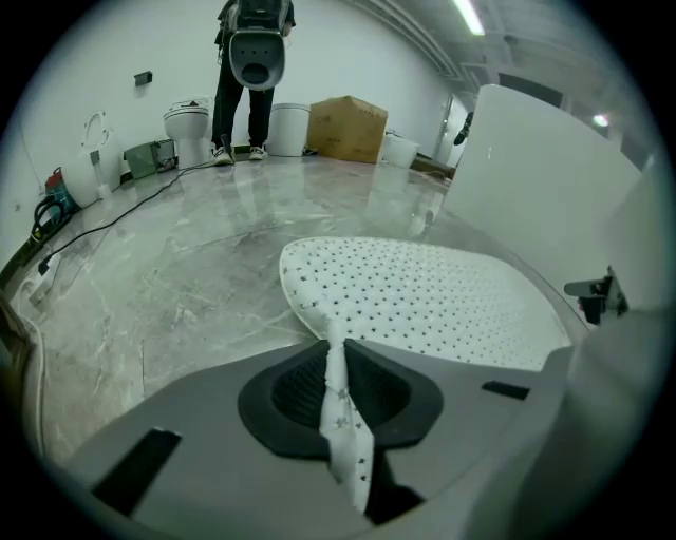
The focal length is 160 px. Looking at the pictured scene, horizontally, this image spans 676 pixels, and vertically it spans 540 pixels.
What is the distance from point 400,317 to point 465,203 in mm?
655

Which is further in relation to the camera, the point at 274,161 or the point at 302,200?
the point at 274,161

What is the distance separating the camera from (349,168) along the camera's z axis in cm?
100.0

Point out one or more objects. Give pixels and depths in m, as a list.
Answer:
- bath mat (423,295): 0.189 m

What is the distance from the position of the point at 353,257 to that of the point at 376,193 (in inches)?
17.97

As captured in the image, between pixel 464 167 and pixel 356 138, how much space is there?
1266mm

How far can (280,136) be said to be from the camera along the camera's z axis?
1122 millimetres

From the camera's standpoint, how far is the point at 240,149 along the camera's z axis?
1.416 metres

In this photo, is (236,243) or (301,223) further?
(301,223)

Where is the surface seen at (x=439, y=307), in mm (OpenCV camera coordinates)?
(131, 54, 177)

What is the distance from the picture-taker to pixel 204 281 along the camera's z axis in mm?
164

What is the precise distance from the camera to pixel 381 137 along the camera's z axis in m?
1.441

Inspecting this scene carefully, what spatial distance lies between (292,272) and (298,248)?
3.9 cm

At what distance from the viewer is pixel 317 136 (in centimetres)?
152.5

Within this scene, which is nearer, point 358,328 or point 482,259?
point 358,328

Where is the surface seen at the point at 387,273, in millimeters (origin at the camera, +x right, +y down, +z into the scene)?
(62, 10, 188)

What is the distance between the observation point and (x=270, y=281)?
181 mm

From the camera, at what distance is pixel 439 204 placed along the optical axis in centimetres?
64.6
